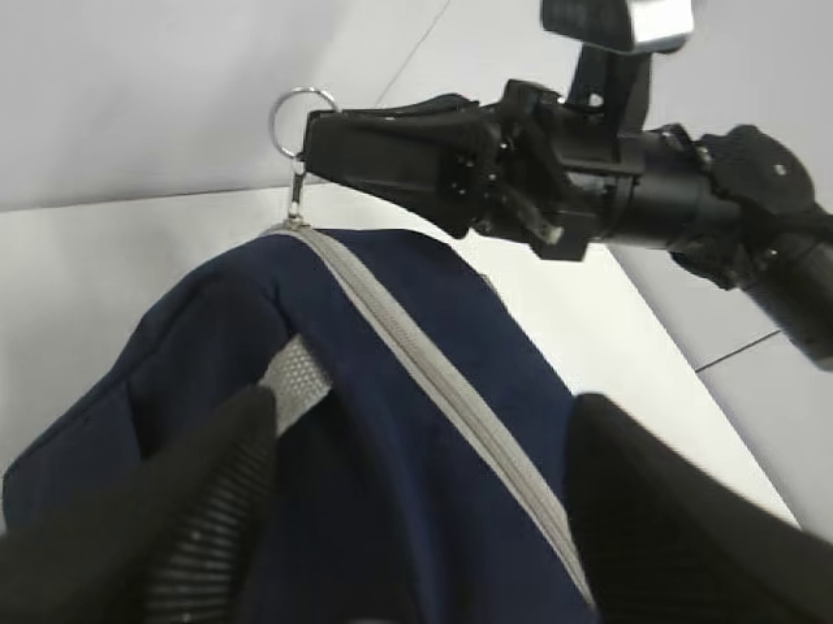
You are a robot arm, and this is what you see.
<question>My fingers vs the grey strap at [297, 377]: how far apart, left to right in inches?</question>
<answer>Something like 1.4in left.</answer>
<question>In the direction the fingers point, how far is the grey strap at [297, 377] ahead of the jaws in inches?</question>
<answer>2.3in ahead.</answer>
